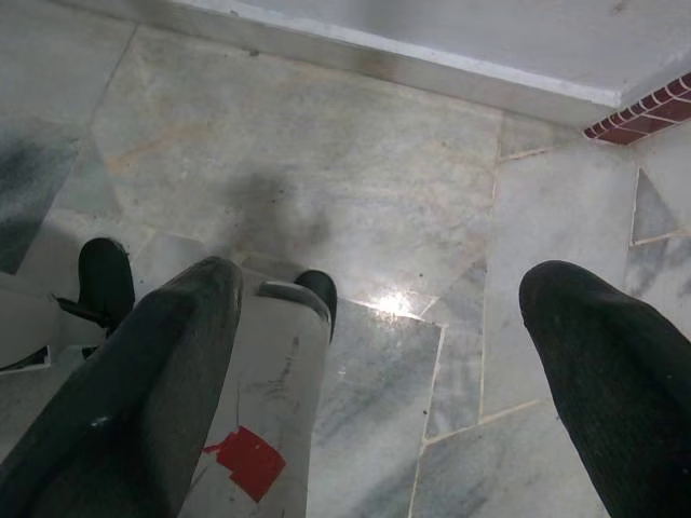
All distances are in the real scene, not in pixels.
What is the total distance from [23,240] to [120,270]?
14.9cm

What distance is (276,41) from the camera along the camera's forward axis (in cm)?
60.5

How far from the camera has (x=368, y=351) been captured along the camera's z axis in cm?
63.3

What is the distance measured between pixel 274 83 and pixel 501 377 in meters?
0.543

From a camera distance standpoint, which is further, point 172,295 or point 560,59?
point 560,59

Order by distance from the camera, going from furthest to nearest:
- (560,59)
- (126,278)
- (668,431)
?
(126,278) → (560,59) → (668,431)

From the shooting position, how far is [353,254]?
25.17 inches

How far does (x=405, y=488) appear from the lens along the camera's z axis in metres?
0.625

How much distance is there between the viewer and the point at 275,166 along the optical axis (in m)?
0.643

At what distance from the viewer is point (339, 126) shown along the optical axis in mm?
646

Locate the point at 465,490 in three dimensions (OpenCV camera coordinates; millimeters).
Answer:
(173, 338, 627)

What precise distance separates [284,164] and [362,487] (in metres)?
0.478

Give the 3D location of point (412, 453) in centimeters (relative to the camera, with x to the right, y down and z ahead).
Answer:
(9.7, 28.6, 62.9)

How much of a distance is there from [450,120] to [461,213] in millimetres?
139

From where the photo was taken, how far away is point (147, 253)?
0.633 m

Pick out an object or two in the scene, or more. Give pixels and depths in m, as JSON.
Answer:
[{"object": "marble floor", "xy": [356, 183], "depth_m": 0.643}]

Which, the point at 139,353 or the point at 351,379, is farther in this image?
the point at 351,379

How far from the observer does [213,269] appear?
3.54 inches
